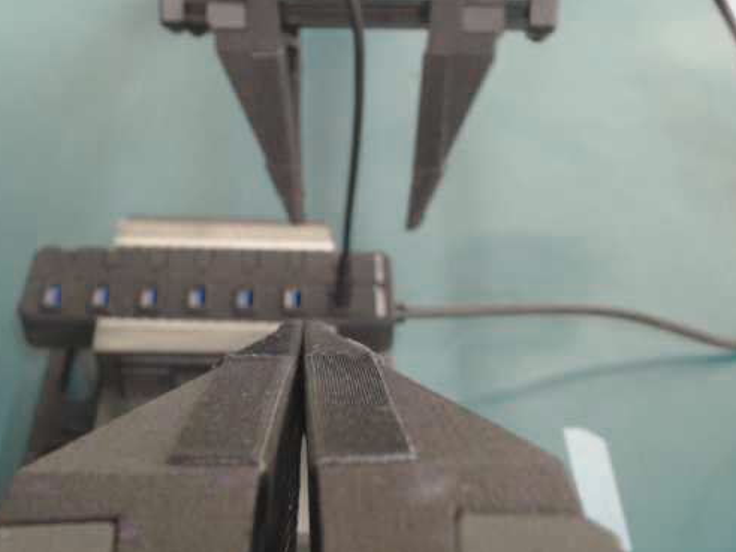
- please estimate depth for the surface at 732,536
Report lengths in mm. Number only.
= 403
- For this image, determine the depth of the surface at 715,296. Report lengths in mm. Number only.
= 502
- Find a hub. Give the pixel, then the depth in mm. Not visible? Then just say 'null'.
= 169,284, 406mm
- Looking at this photo, what's the depth of the plug located at 341,281? Report lengths in mm. Number only. Not visible? Then just say 'null'.
= 412
